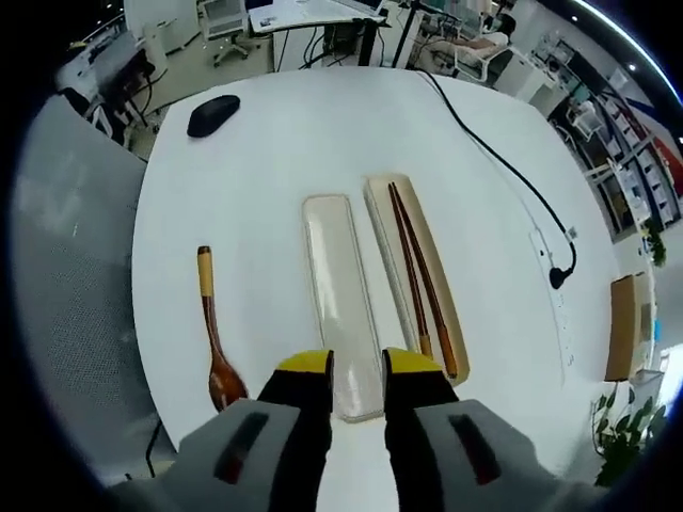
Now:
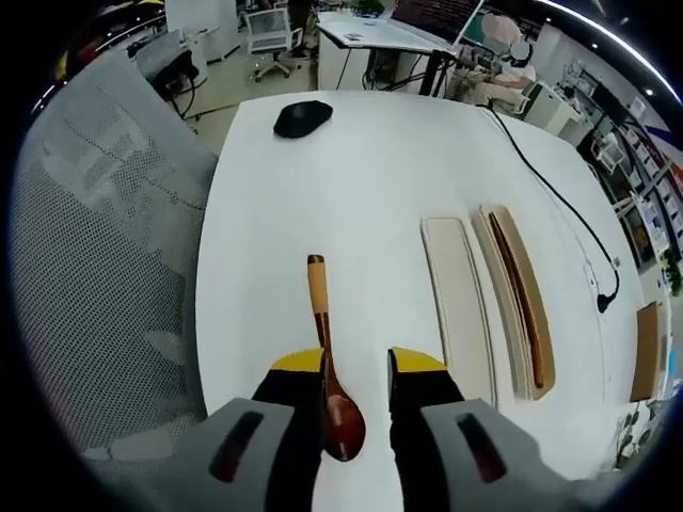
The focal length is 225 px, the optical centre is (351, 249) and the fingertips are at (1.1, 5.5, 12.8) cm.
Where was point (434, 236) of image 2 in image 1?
[312, 215]
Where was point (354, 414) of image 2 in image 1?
[235, 380]
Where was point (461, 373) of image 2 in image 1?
[340, 354]
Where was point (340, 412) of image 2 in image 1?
[220, 378]
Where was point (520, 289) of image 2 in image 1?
[421, 267]
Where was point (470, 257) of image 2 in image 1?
[352, 233]
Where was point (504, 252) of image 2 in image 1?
[401, 225]
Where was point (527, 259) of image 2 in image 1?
[428, 232]
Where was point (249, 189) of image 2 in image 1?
[164, 191]
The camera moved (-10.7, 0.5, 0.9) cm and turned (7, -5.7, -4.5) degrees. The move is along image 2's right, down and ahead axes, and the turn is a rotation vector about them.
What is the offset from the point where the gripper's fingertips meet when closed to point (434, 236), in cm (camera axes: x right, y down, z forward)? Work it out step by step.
Match in image 1: (312, 215)
Lens distortion: small
Without the rotation = (312, 215) rotated by (-7, 5.7, 4.5) degrees = (337, 241)
Disparity in x = 337 - 434 = -97 px
Pixels from centre = 337 - 351 = -14 px
Depth = (focal length * move right - pixels from centre * move ahead) / disparity = (225 * (-10.7) - (-14) * 0.9) / (-97) = (-2407.5 - (-12.6)) / (-97) = -2394.9 / (-97) = 24.7 cm
Right of the camera ≈ 9.6 cm
Down from the camera ≈ -1.5 cm
Offset = (right, down, depth) - fingertips = (9.6, -1.5, 24.7) - (1.1, 5.5, 12.8) = (8.5, -7.0, 11.9) cm
Would the fingertips close on that exact spot? no
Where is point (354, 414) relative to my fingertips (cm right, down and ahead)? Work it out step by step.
Match in image 1: (235, 380)
Lens distortion: too large to triangulate
Depth ≈ 15.0 cm
Right of the camera ≈ 0.2 cm
Down from the camera ≈ 13.7 cm
Offset = (right, down, depth) - fingertips = (0.2, 13.7, 15.0) - (1.1, 5.5, 12.8) = (-0.9, 8.2, 2.2) cm
Would the fingertips close on that exact spot? no
